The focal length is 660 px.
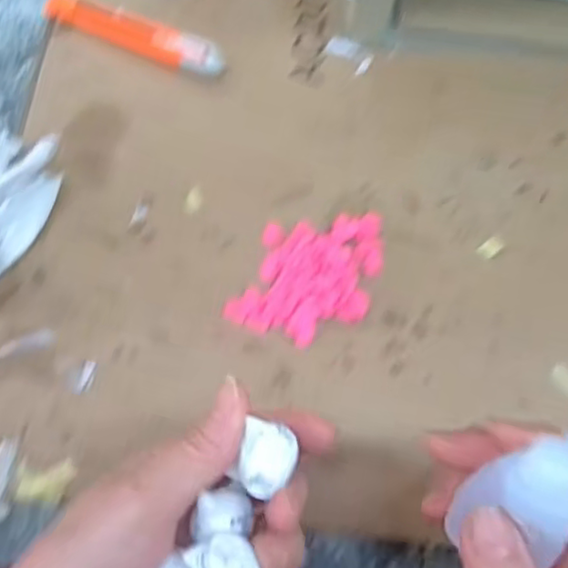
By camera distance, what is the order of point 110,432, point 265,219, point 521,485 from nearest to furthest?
1. point 521,485
2. point 110,432
3. point 265,219

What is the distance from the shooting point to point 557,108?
39.0cm

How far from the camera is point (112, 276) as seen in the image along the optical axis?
34.3 centimetres

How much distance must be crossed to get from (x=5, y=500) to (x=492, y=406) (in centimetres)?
23.3

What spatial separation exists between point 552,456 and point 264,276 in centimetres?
16.6

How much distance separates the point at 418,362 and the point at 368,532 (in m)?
0.08

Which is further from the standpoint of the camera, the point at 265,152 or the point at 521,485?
the point at 265,152

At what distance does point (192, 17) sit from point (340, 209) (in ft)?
0.51

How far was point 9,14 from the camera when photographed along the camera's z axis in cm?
40.4

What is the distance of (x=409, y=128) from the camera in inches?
15.06

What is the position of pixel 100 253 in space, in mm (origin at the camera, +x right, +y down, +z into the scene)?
(-97, -17, 346)

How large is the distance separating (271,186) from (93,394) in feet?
0.47

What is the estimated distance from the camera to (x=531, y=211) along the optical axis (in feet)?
1.21

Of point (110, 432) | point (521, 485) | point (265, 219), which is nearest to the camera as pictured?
point (521, 485)

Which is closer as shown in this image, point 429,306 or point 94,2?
point 429,306

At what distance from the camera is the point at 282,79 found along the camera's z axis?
15.36 inches

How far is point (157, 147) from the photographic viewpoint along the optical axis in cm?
36.8

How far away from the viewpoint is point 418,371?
13.34 inches

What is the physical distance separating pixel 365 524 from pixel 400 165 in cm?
18.6

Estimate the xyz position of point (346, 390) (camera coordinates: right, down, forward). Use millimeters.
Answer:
(30, 51, 336)

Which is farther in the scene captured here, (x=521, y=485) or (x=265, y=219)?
(x=265, y=219)

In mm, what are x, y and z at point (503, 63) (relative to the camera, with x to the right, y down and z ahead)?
(131, -133, 396)

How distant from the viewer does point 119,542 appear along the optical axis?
0.745ft
